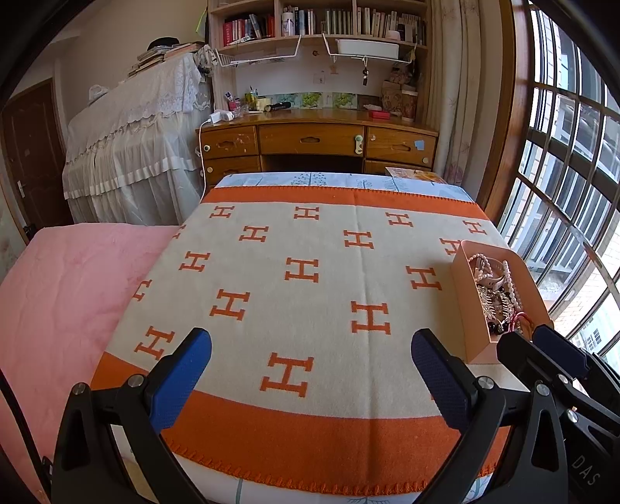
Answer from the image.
[request] Can you tell how far the wooden desk at (317, 144) is from the camera (cm)? No need to be exact.
[reply] ~99 centimeters
[request] What's the straight distance from the wooden desk at (317, 144) over to the surface at (257, 254) (cm)? No need to be exact.
[reply] ~84 centimeters
[request] is the camera less than 20 centimeters away from the surface at (280, 312)
Write 1 for yes and 0 for no.
[reply] 0
